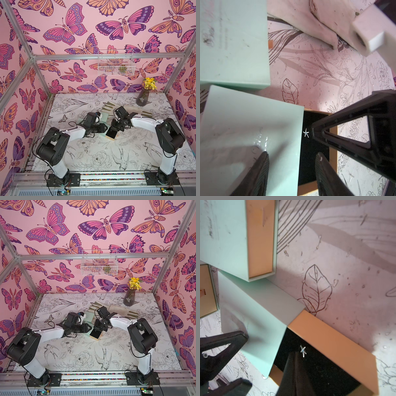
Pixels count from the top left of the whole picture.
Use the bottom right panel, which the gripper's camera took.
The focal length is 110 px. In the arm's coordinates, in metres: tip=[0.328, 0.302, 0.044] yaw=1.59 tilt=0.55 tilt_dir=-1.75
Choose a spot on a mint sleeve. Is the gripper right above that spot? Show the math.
Mint sleeve: pixel (259, 321)
Going straight down, the gripper lands at: (311, 334)
Offset right in the image ≈ -0.038 m
Offset up in the image ≈ 0.023 m
Image right, in the arm's axes = (cos(yaw), sin(yaw)) = (cos(1.59), sin(1.59)) = (-0.019, 1.000)
Image up, in the arm's axes = (-sin(yaw), cos(yaw)) = (-1.000, -0.019)
Move = offset right × image right + offset up × image up = -0.038 × (-0.019, 1.000) + 0.023 × (-1.000, -0.019) = (-0.022, -0.038) m
New position = tip + move = (0.328, 0.302) + (-0.022, -0.038) = (0.306, 0.264) m
Length of the move = √((-0.022)² + (-0.038)²) = 0.044 m
Lined up (within 0.02 m)? 0.044 ≥ 0.02, so no
